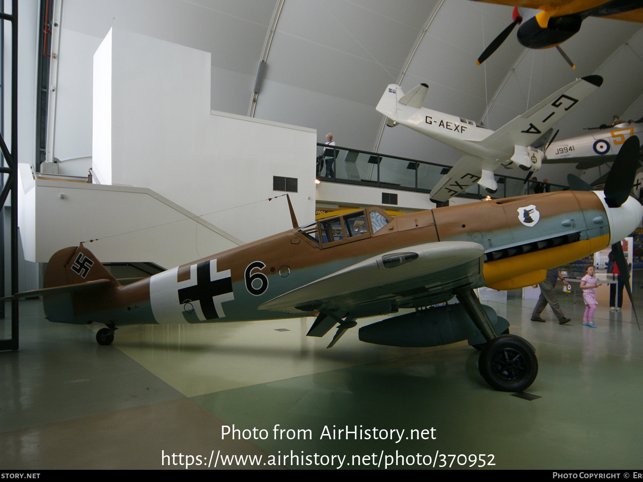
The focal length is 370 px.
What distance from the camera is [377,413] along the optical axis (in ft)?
11.1

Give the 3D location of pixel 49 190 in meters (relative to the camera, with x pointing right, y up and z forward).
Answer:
(-5.17, 0.97, 7.11)

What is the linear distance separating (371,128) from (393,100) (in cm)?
826

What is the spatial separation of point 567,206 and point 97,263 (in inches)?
270

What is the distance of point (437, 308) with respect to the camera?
4840mm

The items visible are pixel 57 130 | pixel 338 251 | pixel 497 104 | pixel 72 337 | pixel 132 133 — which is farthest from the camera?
pixel 497 104

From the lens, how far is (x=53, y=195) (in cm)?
717

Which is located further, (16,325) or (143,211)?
(143,211)

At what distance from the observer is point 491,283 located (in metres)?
4.40

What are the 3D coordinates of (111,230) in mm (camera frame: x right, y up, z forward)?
(-4283, 204, 7615)

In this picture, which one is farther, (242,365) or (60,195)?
(60,195)

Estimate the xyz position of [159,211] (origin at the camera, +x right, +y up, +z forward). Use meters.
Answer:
(-3.48, 0.63, 8.00)

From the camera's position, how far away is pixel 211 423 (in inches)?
127

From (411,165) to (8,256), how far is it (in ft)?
47.1

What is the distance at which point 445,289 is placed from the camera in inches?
166

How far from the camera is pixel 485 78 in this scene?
1852 centimetres

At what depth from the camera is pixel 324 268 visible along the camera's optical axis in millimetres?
4594

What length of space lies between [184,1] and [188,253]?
436 inches

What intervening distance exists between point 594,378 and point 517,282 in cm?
137

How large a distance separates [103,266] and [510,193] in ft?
57.1

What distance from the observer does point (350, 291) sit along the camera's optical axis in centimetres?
359

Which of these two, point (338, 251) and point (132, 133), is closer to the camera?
point (338, 251)

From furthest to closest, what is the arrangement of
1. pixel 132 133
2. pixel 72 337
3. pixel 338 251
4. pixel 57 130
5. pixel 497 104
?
pixel 497 104 > pixel 57 130 > pixel 132 133 > pixel 72 337 > pixel 338 251
